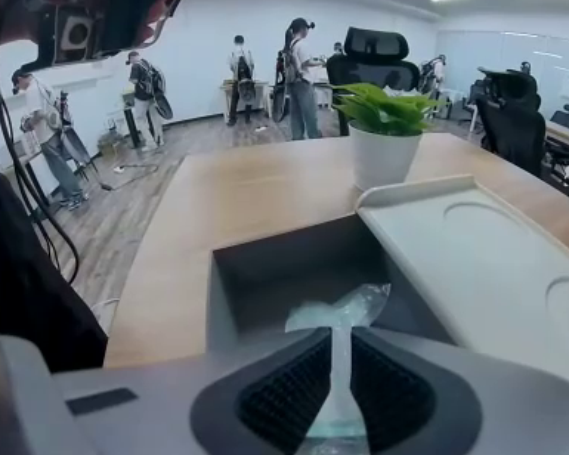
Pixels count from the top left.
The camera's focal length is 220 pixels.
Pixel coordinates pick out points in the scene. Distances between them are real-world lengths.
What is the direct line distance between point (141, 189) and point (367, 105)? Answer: It comes to 103.7 inches.
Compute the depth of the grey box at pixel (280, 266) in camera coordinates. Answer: Close to 7.9 inches.
